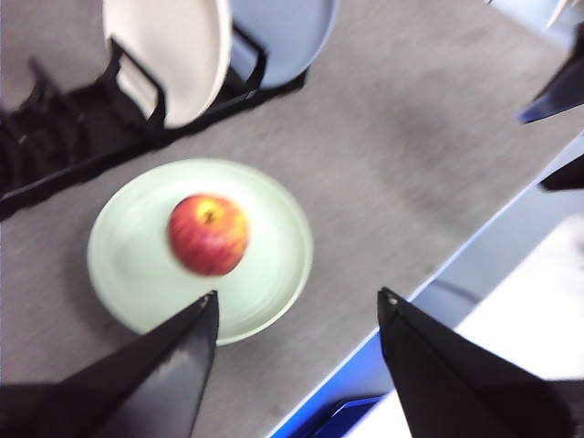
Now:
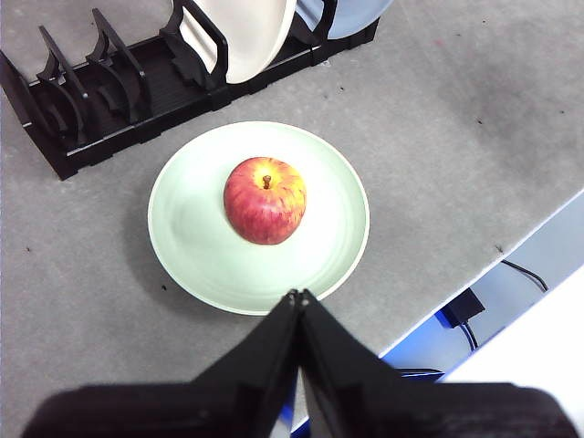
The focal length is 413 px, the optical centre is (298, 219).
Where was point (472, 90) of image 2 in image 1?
[394, 130]
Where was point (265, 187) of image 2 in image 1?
[208, 222]
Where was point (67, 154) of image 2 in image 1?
[2, 199]
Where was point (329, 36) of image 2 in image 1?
[263, 85]
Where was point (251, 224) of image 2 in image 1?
[195, 257]
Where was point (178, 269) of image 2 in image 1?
[120, 307]
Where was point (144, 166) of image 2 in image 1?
[83, 207]
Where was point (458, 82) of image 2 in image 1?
[382, 123]
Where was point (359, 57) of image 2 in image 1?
[291, 102]
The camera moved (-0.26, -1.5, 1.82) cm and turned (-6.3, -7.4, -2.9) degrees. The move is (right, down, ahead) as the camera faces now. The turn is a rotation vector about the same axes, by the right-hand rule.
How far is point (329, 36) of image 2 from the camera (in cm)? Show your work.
Same point in image 1: (263, 85)
Lens distortion: small
With the camera's turn undone = (263, 85) rotated by (6.3, 7.4, 2.9) degrees = (324, 33)
Parallax in x = 324 − 329 = -5 px, too small to triangulate
Depth ≈ 47.5 cm
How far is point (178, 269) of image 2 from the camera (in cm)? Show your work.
Same point in image 1: (120, 307)
Lens distortion: small
With the camera's turn undone = (120, 307) rotated by (6.3, 7.4, 2.9) degrees = (180, 250)
Parallax in y = 250 − 269 = -19 px
Pixels from centre = 250 − 219 = 31 px
Depth = (focal length × move down − pixels from centre × move ahead) / parallax = (413 × (-1.5) − 31 × 1.82) / (-19) = (-619.5 − 56.42) / (-19) = -675.92 / (-19) = 35.6 cm
